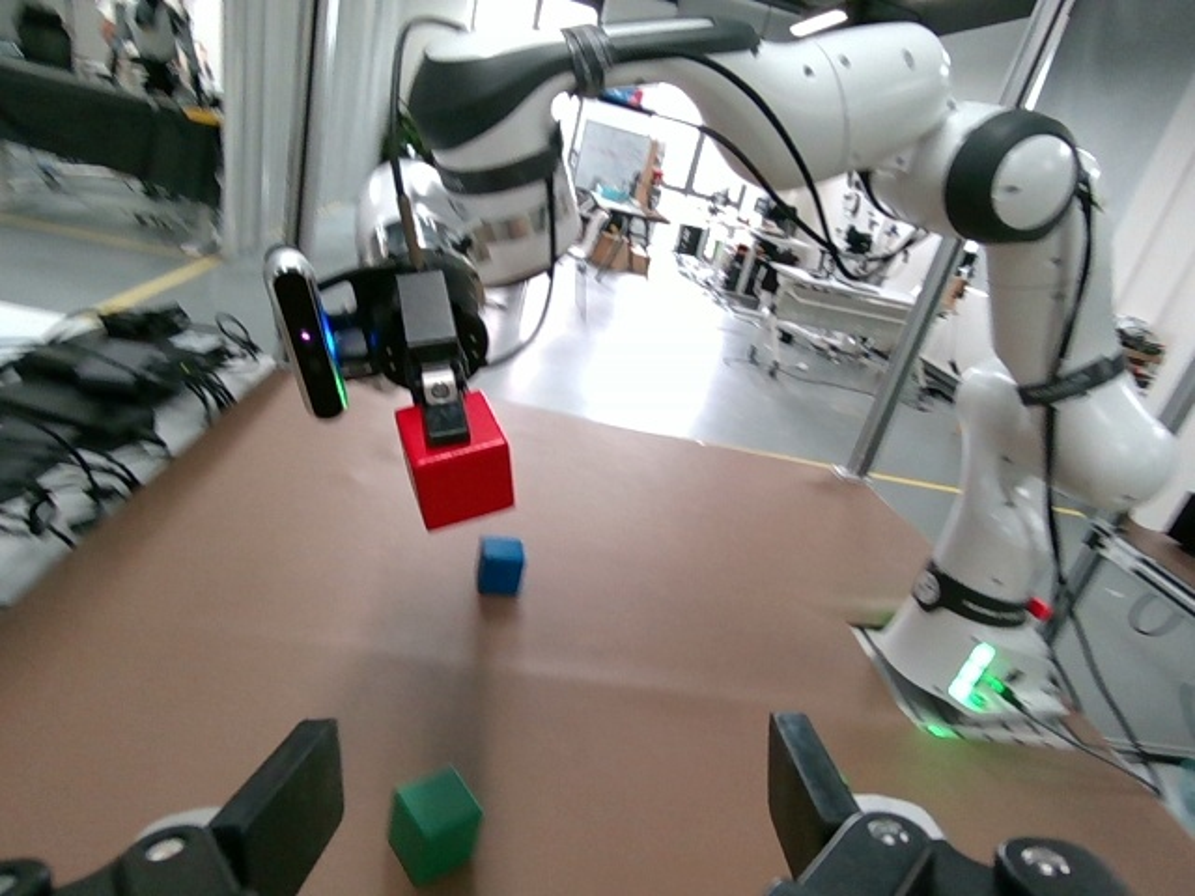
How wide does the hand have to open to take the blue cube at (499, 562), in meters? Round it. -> Something like 0.06 meters.
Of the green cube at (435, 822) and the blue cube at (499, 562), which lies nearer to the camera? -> That would be the green cube.
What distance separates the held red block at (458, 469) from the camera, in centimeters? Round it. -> Somewhere near 37 centimeters.
